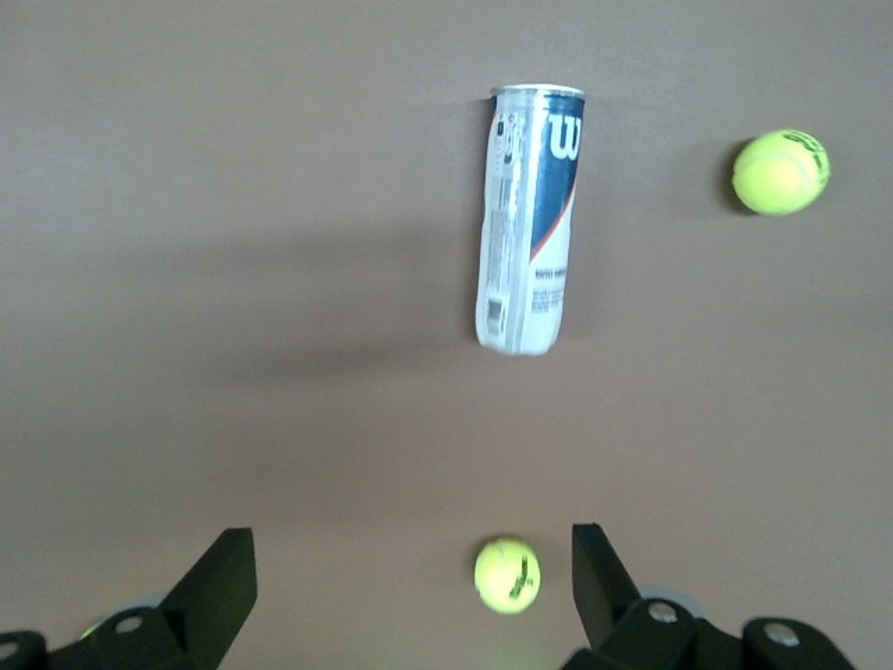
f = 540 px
Which way should I jog the tool to line it up with the can at (537, 117), left or right? Reply in plain English.
Answer: Right, as far as I can tell.
Which way should I jog the tool to line it up with the tennis ball at (783, 170), left or right? Reply in plain English.
Answer: Right, as far as I can tell.
From the tips of the fingers, how far forward along the approach axis is the tennis ball at (783, 170)? Round it. Reply in plain English.
Answer: 0.27 m ahead.
Distance the end effector must still advance to come level with the can at (537, 117)? Round it. Reply in plain English.
Answer: About 0.25 m.
